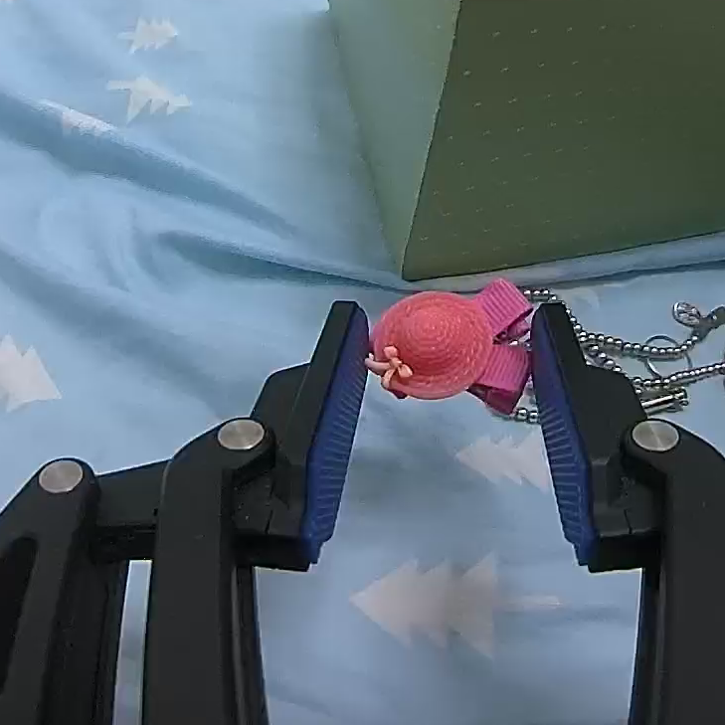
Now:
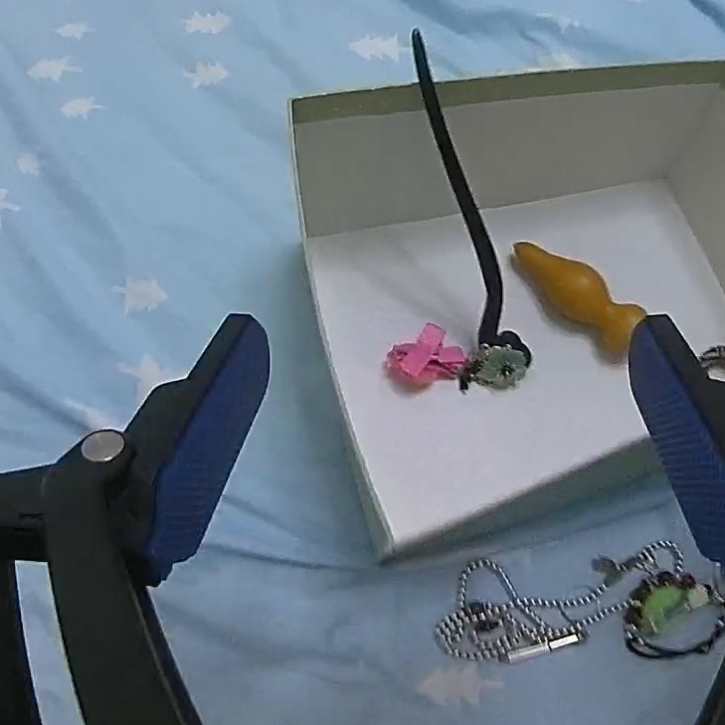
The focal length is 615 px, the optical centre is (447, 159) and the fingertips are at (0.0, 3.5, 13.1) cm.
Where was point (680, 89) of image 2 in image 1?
out of view
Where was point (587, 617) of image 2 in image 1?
[678, 373]
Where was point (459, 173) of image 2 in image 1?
out of view
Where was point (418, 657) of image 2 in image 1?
[455, 416]
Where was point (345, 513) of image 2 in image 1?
[362, 224]
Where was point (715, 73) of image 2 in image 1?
out of view
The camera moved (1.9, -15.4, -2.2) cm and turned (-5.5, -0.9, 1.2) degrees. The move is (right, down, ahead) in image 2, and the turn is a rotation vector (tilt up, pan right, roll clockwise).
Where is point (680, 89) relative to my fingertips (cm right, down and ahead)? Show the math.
Match in image 1: out of view, so can't triangulate
Depth by eye ≈ 31.9 cm
Right of the camera ≈ 12.8 cm
Down from the camera ≈ -3.8 cm
From the fingertips = (right, down, depth) − fingertips = (12.8, -3.8, 31.9) − (0.0, 3.5, 13.1) = (12.8, -7.3, 18.8) cm
Would closing now pinch that exact spot? no
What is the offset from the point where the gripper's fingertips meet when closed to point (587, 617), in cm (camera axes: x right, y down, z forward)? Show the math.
Match in image 1: (678, 373)
Lens distortion: too large to triangulate
Depth by eye ≈ 21.6 cm
Right of the camera ≈ 6.3 cm
Down from the camera ≈ 20.7 cm
From the fingertips = (right, down, depth) − fingertips = (6.3, 20.7, 21.6) − (0.0, 3.5, 13.1) = (6.3, 17.2, 8.5) cm
Would closing now pinch that exact spot? no
